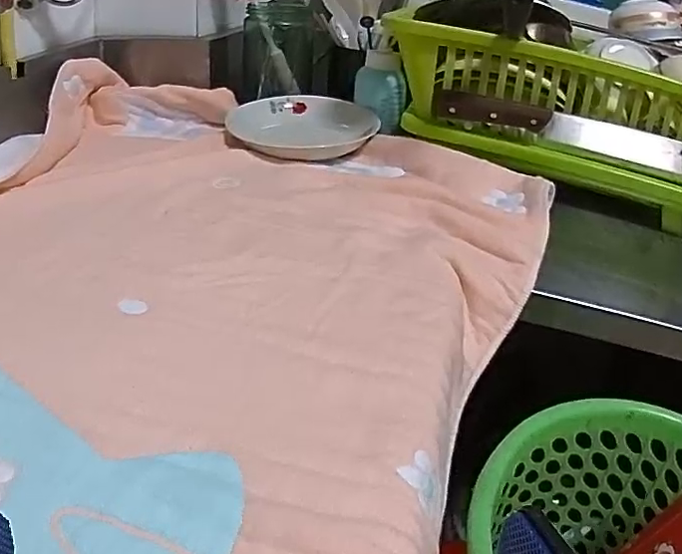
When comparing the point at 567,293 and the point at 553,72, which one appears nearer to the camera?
the point at 567,293

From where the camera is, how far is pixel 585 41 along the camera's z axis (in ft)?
2.340

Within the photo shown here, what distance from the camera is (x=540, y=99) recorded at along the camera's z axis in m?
0.629

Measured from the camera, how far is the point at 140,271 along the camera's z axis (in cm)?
44.2

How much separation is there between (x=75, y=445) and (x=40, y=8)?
612mm

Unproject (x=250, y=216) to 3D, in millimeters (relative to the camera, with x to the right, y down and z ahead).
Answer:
(-78, -53, 535)

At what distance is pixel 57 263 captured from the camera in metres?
0.444

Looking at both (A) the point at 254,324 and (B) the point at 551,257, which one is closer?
(A) the point at 254,324

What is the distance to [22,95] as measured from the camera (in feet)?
2.076

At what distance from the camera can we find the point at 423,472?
1.020 ft

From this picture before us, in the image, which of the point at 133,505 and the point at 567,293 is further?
the point at 567,293

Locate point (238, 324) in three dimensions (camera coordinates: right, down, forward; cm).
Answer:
(-6.7, 3.1, 39.7)

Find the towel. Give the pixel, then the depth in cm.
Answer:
(92, 334), 37.2 cm

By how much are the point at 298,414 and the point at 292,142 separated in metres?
0.427

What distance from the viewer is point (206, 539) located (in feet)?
0.823

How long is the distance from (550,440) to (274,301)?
21.9 cm

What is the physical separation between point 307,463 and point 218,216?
0.952ft

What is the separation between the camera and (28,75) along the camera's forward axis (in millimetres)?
637
